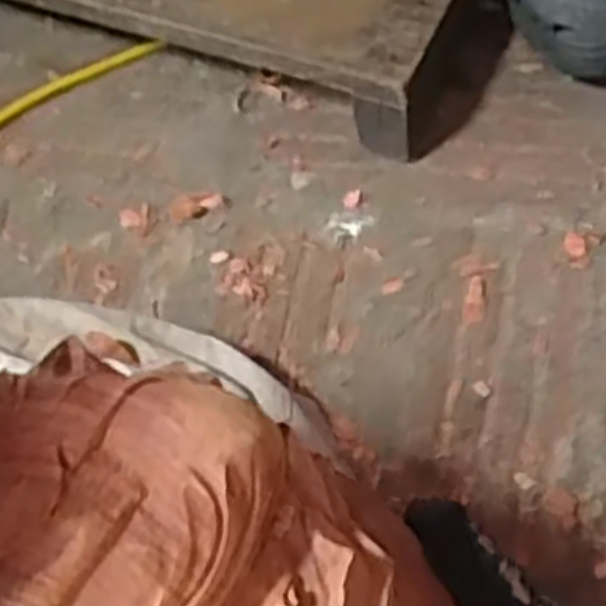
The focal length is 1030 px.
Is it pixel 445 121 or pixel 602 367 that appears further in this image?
pixel 445 121

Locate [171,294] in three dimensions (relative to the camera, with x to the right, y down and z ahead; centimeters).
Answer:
(-6.6, -0.3, 54.6)

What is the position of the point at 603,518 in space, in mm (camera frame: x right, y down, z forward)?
(136, 97, 447)

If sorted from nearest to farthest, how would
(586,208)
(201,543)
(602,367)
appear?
(201,543) → (602,367) → (586,208)

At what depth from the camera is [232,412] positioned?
0.892ft

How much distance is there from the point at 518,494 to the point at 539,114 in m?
0.228

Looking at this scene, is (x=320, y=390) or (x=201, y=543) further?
(x=320, y=390)

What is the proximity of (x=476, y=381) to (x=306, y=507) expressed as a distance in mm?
211

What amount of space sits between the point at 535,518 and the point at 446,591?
0.106m

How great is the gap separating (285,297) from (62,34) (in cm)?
21.7

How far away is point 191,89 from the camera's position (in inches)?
23.90

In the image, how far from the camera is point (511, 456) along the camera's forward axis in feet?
1.550

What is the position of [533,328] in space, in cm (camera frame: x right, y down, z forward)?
(11.4, 1.2, 50.4)

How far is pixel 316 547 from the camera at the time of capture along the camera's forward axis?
28.8 cm

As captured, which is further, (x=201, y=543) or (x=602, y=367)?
(x=602, y=367)

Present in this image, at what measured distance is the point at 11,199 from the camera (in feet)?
1.935

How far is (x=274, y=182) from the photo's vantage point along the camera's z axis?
1.880 ft

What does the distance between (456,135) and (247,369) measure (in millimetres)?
188

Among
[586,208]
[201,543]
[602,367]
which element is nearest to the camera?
[201,543]

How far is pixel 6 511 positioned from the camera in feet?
0.860

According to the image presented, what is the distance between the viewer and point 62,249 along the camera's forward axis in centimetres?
56.8

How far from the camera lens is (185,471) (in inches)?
10.45

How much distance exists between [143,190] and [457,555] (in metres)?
0.303
